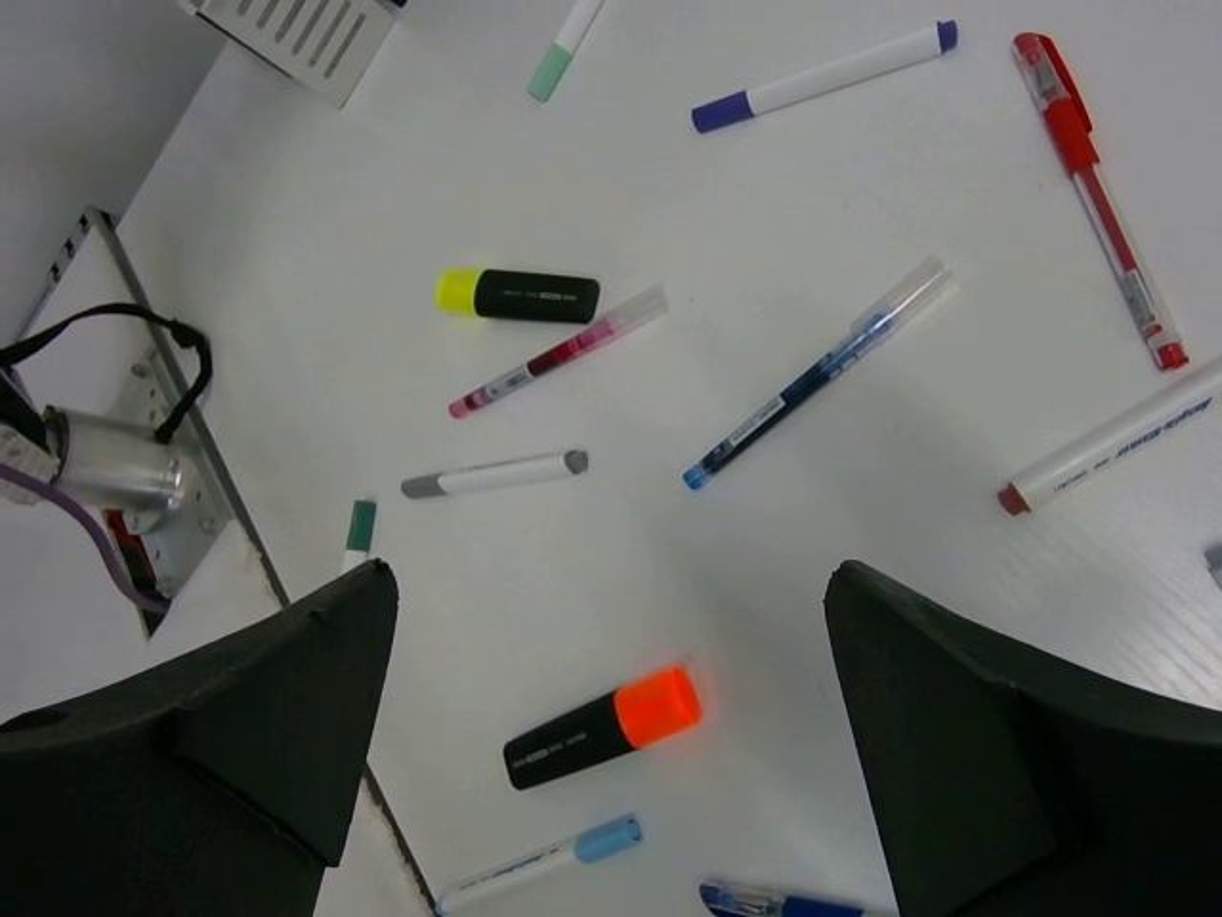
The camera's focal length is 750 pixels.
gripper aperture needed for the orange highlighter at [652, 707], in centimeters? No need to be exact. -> ~3 cm.
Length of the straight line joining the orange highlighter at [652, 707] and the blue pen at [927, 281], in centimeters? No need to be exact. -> ~21 cm.
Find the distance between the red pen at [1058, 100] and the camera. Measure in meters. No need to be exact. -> ~0.29 m.
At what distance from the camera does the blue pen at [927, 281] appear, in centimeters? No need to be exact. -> ~31 cm.
